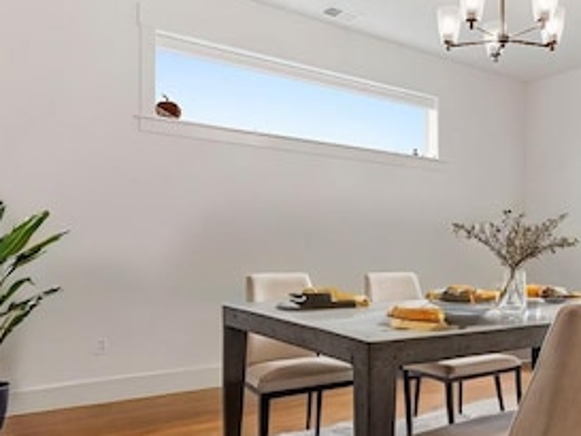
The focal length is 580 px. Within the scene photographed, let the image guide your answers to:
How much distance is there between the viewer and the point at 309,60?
15.7 feet

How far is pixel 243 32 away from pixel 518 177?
3117 millimetres

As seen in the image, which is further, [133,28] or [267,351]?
[133,28]

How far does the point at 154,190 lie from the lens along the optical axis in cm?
420

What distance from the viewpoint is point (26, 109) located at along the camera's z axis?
3.92 m

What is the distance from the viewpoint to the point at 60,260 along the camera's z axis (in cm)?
390

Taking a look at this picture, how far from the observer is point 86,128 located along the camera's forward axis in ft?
13.3

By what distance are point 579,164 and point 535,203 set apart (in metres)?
0.61

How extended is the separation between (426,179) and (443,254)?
2.32ft

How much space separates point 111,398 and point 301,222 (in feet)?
5.98

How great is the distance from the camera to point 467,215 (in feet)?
18.0

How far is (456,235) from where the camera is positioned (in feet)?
17.3

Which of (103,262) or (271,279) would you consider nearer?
(271,279)

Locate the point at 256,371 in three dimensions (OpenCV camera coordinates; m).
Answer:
(-0.13, 0.65, 2.44)

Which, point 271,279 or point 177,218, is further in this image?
point 177,218

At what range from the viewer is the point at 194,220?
14.1 ft

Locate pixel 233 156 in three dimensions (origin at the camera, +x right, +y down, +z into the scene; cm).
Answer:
(-37, -42, 446)

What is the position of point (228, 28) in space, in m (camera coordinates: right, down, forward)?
(-0.38, -1.31, 4.53)

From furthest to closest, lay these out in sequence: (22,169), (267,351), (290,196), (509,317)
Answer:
(290,196) > (22,169) > (267,351) > (509,317)

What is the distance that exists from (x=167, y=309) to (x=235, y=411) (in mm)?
2001

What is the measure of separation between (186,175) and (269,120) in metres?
0.81

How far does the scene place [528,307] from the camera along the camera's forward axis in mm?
2151

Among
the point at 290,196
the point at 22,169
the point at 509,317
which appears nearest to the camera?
the point at 509,317
